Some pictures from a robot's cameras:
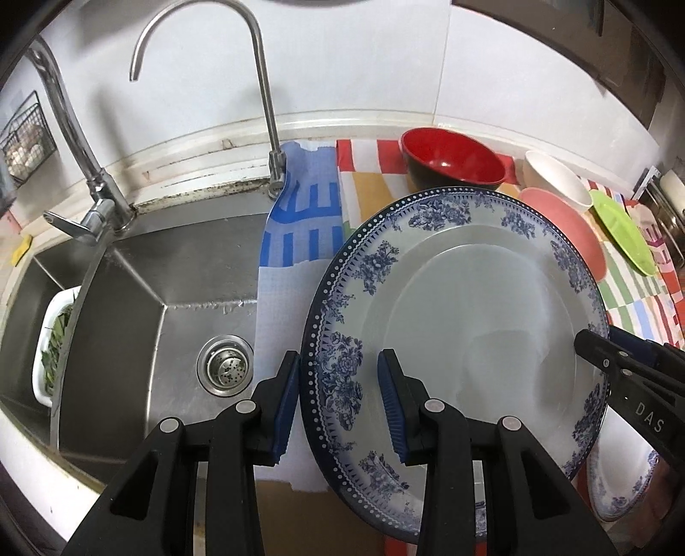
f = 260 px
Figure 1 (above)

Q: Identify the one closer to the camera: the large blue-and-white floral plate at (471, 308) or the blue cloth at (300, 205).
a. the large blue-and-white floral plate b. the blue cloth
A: a.
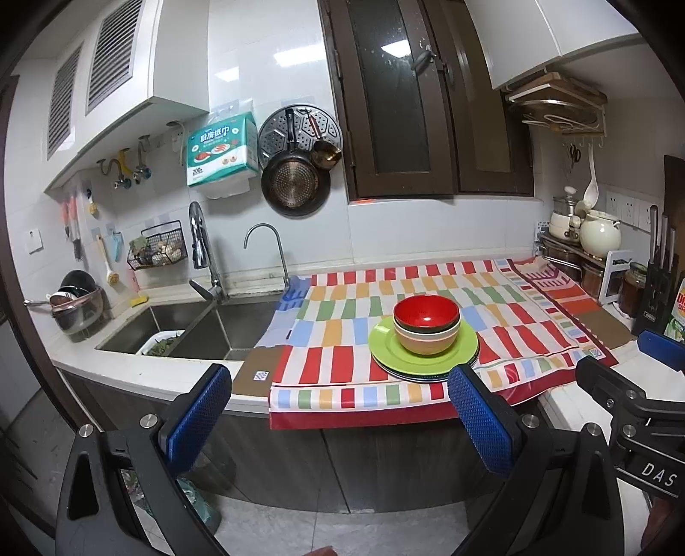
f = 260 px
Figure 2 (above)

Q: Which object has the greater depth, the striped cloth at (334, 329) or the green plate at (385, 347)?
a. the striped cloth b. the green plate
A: a.
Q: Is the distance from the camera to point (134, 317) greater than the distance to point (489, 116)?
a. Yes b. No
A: a.
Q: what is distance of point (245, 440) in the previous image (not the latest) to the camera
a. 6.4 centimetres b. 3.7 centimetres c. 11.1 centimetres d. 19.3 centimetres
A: a.
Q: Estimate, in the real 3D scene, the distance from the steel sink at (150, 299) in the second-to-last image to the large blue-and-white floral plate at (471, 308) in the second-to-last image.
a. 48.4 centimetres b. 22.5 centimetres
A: a.
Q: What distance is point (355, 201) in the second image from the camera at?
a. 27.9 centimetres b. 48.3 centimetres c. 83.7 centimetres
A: c.
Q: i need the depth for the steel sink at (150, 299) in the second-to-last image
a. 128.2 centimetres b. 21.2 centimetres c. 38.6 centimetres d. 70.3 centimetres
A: c.
